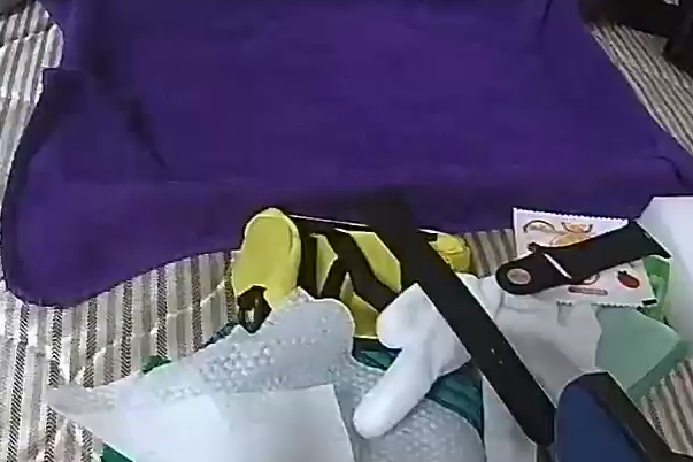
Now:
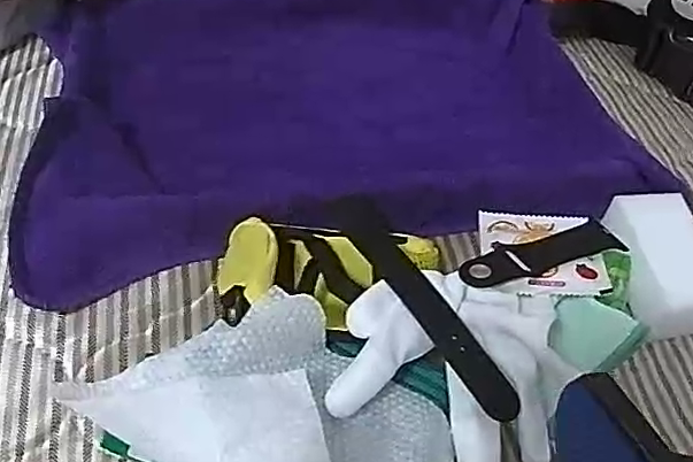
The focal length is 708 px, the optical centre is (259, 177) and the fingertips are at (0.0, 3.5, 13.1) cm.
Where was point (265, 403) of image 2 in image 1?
[287, 420]
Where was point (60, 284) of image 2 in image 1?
[57, 276]
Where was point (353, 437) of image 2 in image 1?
[383, 459]
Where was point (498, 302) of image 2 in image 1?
[537, 311]
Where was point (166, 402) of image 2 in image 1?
[177, 418]
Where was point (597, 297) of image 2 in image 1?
[639, 307]
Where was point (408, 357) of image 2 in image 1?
[443, 371]
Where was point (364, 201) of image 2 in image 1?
[392, 194]
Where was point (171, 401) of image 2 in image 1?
[183, 417]
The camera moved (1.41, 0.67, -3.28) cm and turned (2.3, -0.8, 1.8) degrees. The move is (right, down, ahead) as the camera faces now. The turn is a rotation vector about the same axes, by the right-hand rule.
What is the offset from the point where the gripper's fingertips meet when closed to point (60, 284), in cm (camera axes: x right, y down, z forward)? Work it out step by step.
Match in image 1: (57, 276)
Lens distortion: small
Corrected for the turn = (57, 276) rotated by (-2.3, 0.8, -1.8) degrees = (70, 311)
Shift in y = 311 - 284 = 27 px
Pixels from centre = 311 - 177 = 134 px
Depth = (focal length * move down - pixels from centre * move ahead) / shift = (708 * 0.67 - 134 * (-3.28)) / 27 = (474.36 - (-439.52)) / 27 = 913.88 / 27 = 33.8 cm
Right of the camera ≈ -9.9 cm
Down from the camera ≈ 5.3 cm
From the fingertips = (right, down, depth) - fingertips = (-9.9, 5.3, 33.8) - (0.0, 3.5, 13.1) = (-9.9, 1.8, 20.7) cm
Between the fingers? no
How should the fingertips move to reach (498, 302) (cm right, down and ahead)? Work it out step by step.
Match in image 1: (537, 311)
Lens distortion: too large to triangulate
Depth by eye ≈ 30.6 cm
Right of the camera ≈ 10.9 cm
Down from the camera ≈ 5.7 cm
From the fingertips = (right, down, depth) - fingertips = (10.9, 5.7, 30.6) - (0.0, 3.5, 13.1) = (10.9, 2.2, 17.5) cm
Between the fingers? no
